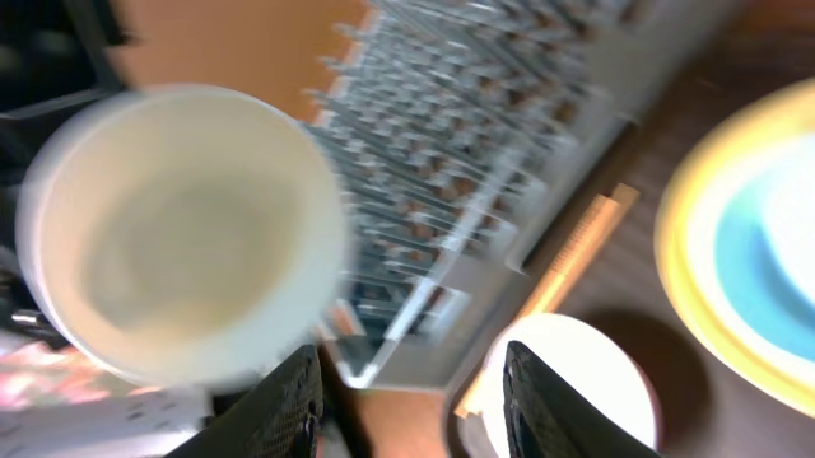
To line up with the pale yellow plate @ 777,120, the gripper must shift right.
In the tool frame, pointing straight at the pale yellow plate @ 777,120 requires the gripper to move up.
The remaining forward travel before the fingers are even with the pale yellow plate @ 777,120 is 185 mm.
